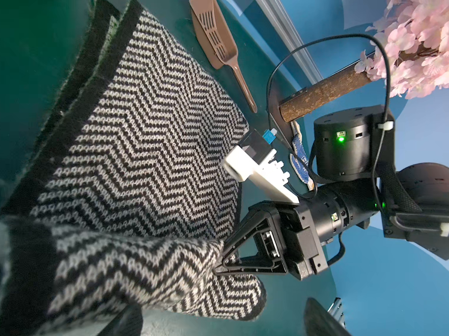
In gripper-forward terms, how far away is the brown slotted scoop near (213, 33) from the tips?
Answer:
About 34.1 centimeters along the axis.
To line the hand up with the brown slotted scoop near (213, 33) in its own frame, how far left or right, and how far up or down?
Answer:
Move 1.7 centimeters to the left and 15.0 centimeters up.
